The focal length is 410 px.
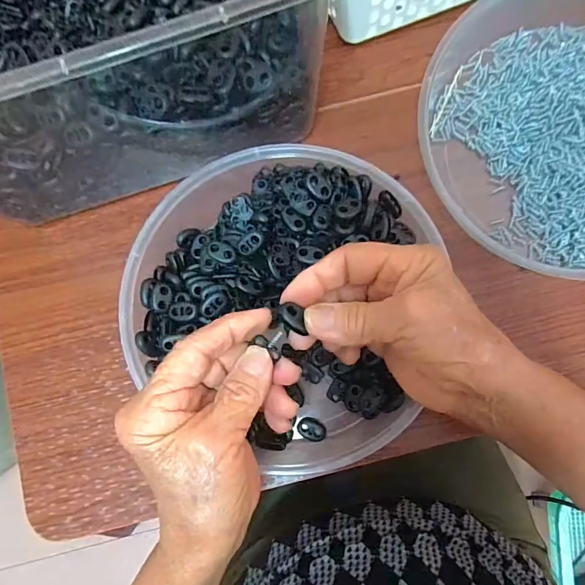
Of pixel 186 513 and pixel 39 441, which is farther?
pixel 39 441

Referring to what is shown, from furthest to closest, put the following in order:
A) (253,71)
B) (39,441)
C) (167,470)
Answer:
(39,441) → (253,71) → (167,470)

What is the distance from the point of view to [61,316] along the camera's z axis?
0.339 meters

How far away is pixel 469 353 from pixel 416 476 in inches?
12.40

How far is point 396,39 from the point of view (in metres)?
0.376

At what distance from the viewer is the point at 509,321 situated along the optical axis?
31.5 cm

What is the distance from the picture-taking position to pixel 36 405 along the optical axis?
323 mm

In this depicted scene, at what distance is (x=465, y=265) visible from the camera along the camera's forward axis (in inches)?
12.79

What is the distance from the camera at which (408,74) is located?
1.222 feet

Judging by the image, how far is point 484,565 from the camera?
0.274m

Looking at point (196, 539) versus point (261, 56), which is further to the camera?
point (261, 56)

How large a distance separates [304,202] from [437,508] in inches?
11.09

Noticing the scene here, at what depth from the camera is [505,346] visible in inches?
7.52

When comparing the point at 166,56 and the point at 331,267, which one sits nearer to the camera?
the point at 331,267

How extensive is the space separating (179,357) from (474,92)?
0.318 metres

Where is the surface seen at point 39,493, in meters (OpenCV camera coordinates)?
(-0.188, 0.153, 0.305)

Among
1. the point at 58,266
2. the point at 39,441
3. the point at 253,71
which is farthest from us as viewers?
the point at 58,266

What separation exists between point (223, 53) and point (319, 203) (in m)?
0.106

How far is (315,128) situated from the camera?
36.3cm

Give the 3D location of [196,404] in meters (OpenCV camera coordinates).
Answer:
(-0.047, 0.058, 0.204)

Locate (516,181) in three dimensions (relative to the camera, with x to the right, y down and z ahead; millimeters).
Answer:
(179, -84, 330)

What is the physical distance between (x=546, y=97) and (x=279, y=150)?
207mm

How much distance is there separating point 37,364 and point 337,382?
9.09 inches
